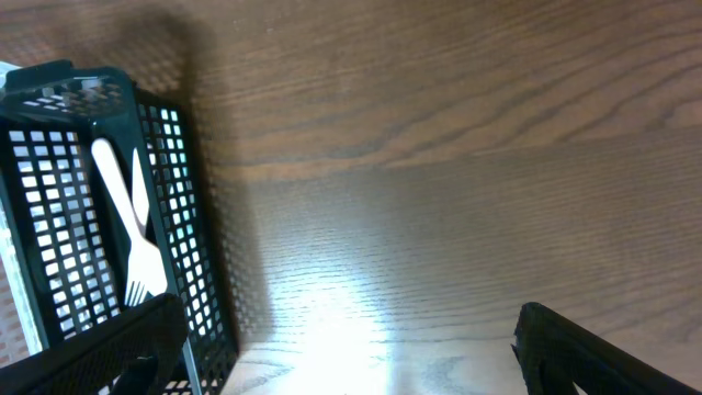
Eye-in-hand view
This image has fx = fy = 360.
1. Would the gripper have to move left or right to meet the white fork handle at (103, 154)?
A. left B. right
A
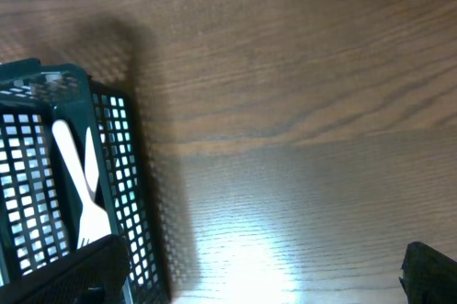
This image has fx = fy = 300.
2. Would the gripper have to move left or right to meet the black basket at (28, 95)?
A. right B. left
B
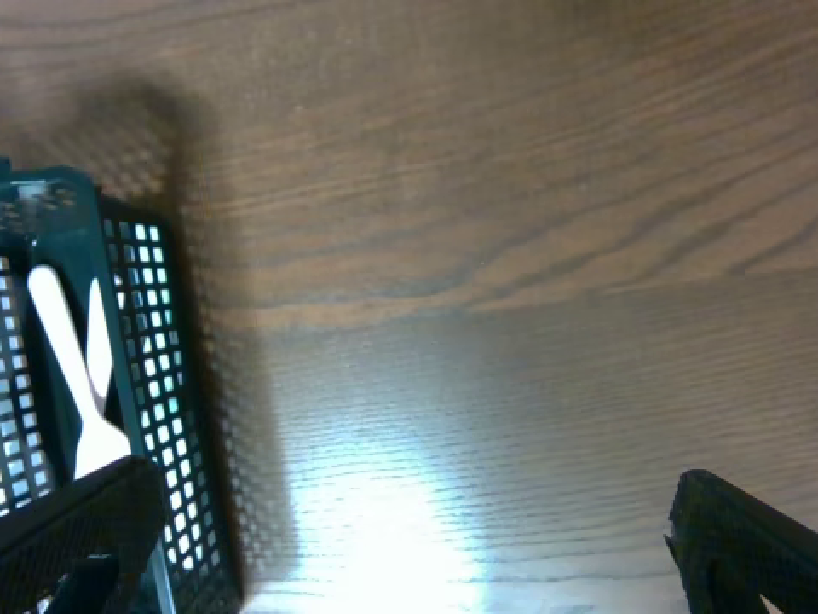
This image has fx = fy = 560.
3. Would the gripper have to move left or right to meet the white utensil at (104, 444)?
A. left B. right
A
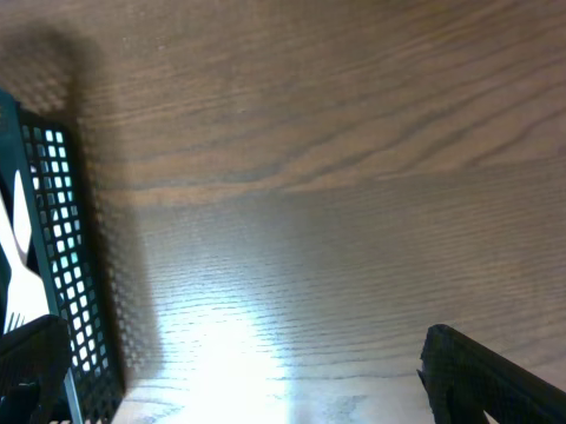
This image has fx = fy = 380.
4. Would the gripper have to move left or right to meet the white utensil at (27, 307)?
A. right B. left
B
